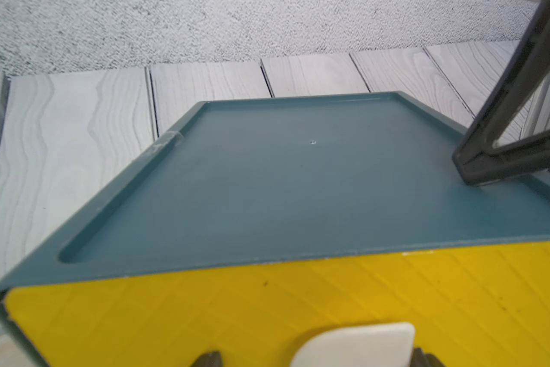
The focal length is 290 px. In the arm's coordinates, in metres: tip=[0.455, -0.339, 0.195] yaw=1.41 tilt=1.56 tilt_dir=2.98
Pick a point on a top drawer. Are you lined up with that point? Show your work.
Top drawer: at (288, 303)
Where the gripper would land if it went straight down: (307, 360)
Gap right in the picture ≈ -0.005 m
Gap up in the picture ≈ -0.001 m
Picture right, in the arm's axes = (cos(yaw), sin(yaw)) = (cos(1.41), sin(1.41)) = (0.160, 0.987)
Picture up, in the arm's axes = (-sin(yaw), cos(yaw)) = (-0.987, 0.160)
Move = gap right · picture right + gap up · picture up = -0.005 · (0.160, 0.987) + (-0.001) · (-0.987, 0.160) = (0.000, -0.005) m
Target = tip + move = (0.455, -0.339) + (0.000, -0.005) = (0.455, -0.344) m
Distance to move = √(0.000² + (-0.005)²) = 0.005 m
Lined up (within 0.02 m)? 0.005 < 0.02, so yes
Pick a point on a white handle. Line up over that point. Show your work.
White handle: at (352, 364)
Where the gripper would land if it went straight down: (307, 360)
Gap right in the picture ≈ 0.015 m
Gap up in the picture ≈ -0.004 m
Picture right, in the arm's axes = (cos(yaw), sin(yaw)) = (cos(1.41), sin(1.41)) = (0.160, 0.987)
Picture up, in the arm's axes = (-sin(yaw), cos(yaw)) = (-0.987, 0.160)
Move = gap right · picture right + gap up · picture up = 0.015 · (0.160, 0.987) + (-0.004) · (-0.987, 0.160) = (0.006, 0.014) m
Target = tip + move = (0.455, -0.339) + (0.006, 0.014) = (0.461, -0.325) m
Distance to move = √(0.006² + 0.014²) = 0.015 m
Lined up before moving (within 0.02 m)? 0.015 < 0.02, so yes
